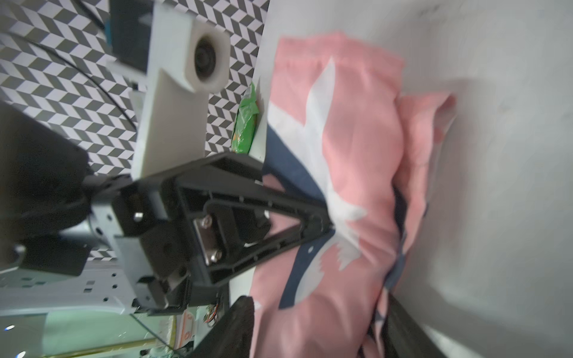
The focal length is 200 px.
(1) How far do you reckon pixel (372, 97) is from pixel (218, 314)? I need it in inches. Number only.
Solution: 19.7
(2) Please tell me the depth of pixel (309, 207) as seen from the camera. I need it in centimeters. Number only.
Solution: 11.1
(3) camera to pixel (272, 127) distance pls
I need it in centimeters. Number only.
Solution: 10.5
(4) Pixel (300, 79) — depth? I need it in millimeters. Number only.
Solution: 80
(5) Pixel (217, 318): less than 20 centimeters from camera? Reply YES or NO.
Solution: NO
